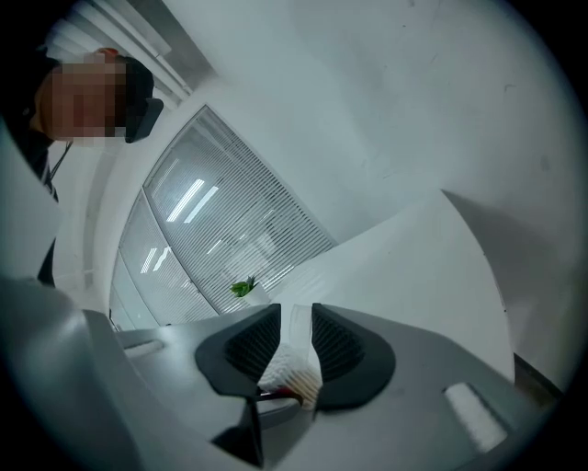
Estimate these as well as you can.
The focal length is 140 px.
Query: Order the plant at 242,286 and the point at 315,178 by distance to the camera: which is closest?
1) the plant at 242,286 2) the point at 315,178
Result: 1
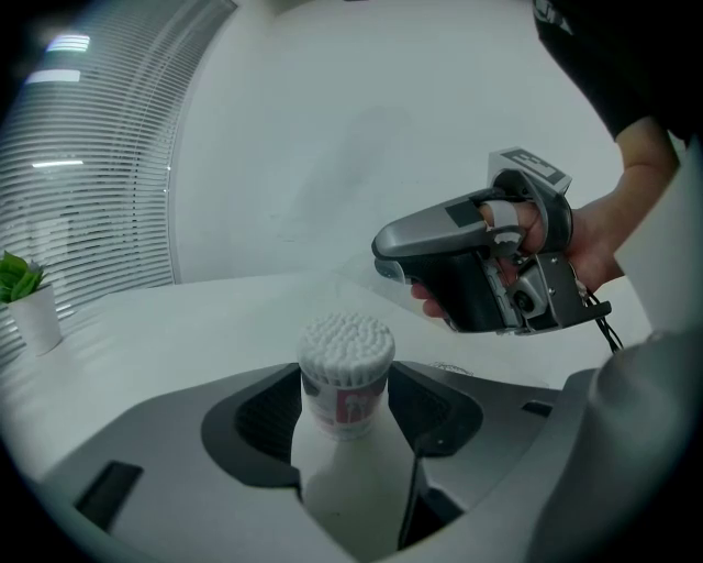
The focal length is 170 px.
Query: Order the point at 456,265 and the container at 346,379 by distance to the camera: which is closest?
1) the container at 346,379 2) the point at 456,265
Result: 1
